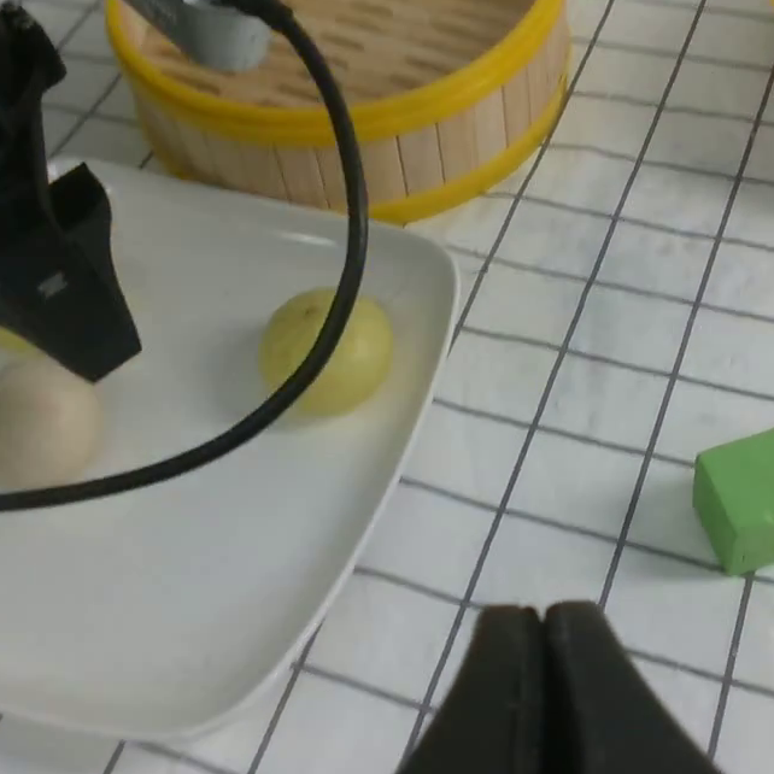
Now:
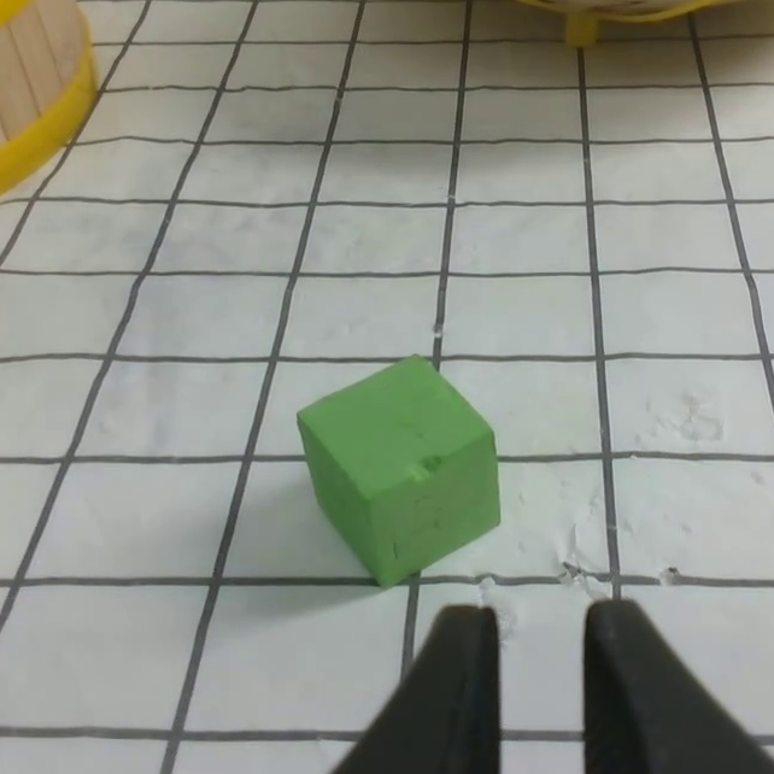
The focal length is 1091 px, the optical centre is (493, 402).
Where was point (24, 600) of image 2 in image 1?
[505, 524]
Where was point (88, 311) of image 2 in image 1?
[551, 308]
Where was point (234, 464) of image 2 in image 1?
[639, 457]
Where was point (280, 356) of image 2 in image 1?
[678, 375]
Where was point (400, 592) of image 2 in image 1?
[739, 582]
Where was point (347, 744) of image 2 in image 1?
[694, 677]
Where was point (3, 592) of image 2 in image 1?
[492, 515]
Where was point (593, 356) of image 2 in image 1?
out of view
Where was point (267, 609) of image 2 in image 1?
[652, 571]
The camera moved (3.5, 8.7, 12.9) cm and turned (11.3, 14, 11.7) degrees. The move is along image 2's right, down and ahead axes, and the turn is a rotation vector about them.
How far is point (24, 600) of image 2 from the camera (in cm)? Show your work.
Same point in image 1: (505, 524)
Lens distortion: small
Corrected for the turn = (505, 524) rotated by (-11.3, -14, -11.7) degrees = (279, 778)
Shift in x = 279 − 24 = 255 px
Pixels from centre = 279 − 493 = -214 px
Depth = (focal length × move right − pixels from centre × move ahead) / shift = (1091 × 3.5 − (-214) × 12.9) / 255 = (3818.5 − (-2760.6)) / 255 = 6579.1 / 255 = 25.8 cm
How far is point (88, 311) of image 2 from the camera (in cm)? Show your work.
Same point in image 1: (551, 308)
Lens distortion: small
Corrected for the turn = (551, 308) rotated by (-11.3, -14, -11.7) degrees = (284, 541)
Shift in y = 541 − 311 = 230 px
Pixels from centre = 541 − 402 = 139 px
Depth = (focal length × move down − pixels from centre × move ahead) / shift = (1091 × 8.7 − 139 × 12.9) / 230 = (9491.7 − 1793.1) / 230 = 7698.6 / 230 = 33.5 cm
